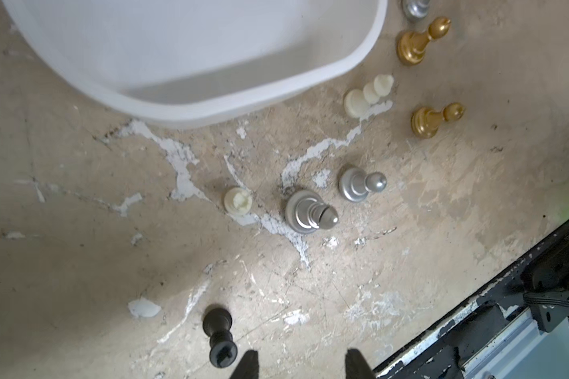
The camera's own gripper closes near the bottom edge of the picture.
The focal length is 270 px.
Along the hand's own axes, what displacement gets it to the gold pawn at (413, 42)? Head 8.8 centimeters to the right, 10.6 centimeters up and 19.0 centimeters forward.
